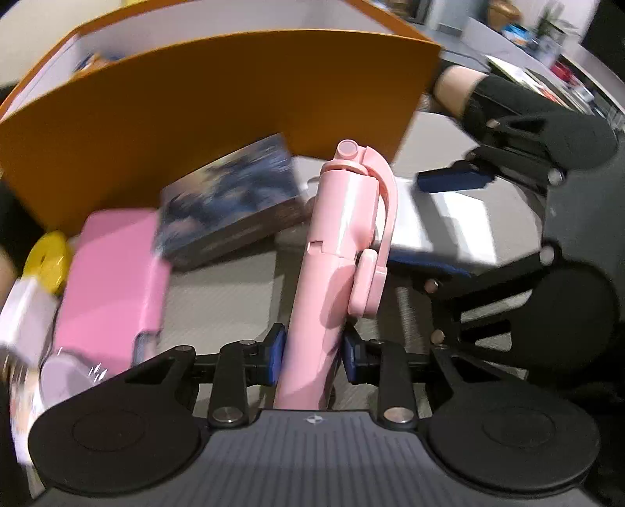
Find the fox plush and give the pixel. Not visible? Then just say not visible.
not visible

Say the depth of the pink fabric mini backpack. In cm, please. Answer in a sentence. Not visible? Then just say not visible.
not visible

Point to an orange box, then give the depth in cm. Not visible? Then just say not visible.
(234, 98), 14.2 cm

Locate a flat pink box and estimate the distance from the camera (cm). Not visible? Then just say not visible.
(113, 273), 15.1 cm

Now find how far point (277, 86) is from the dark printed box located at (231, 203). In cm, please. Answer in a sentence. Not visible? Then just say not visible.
The Euclidean distance from the dark printed box located at (231, 203) to point (277, 86) measures 7.2 cm.

